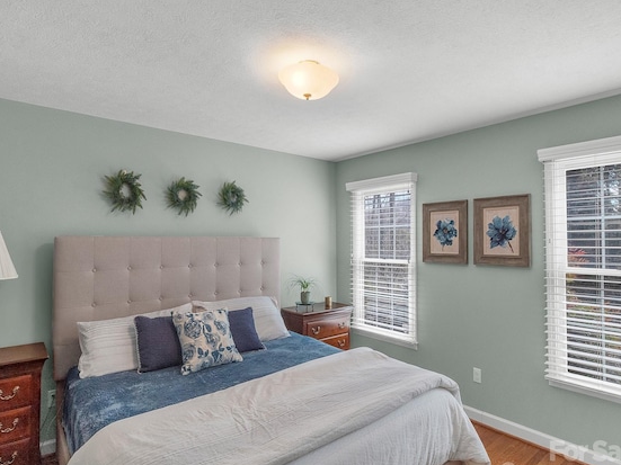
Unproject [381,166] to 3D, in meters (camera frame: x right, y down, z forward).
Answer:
(0.77, -0.72, 4.01)

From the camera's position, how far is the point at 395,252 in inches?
155

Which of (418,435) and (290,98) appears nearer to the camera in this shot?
(418,435)

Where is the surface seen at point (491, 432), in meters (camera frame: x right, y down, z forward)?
(1.46, 1.62, 2.97)

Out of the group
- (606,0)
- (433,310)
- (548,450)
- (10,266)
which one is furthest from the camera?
(433,310)

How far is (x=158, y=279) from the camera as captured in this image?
3.00 meters

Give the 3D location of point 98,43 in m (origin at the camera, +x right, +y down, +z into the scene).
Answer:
(-1.07, -0.95, 1.84)

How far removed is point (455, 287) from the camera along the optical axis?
3338 mm

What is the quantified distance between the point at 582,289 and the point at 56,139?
13.1 feet

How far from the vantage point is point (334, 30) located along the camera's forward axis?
1.75 m

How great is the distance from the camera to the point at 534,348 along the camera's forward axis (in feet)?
9.27

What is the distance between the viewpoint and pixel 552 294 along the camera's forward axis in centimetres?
274

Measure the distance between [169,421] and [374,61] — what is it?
2054 millimetres

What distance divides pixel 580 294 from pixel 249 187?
2.94 metres

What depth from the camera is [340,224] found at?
450cm

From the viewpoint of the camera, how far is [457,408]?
6.75 ft

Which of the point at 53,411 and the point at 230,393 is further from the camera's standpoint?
the point at 53,411

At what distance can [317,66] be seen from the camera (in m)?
1.93

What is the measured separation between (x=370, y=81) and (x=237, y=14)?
972mm

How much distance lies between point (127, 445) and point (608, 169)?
126 inches

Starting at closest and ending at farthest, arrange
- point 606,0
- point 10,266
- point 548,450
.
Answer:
point 606,0 < point 10,266 < point 548,450

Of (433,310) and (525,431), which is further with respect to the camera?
(433,310)

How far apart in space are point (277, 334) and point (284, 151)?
6.53 feet
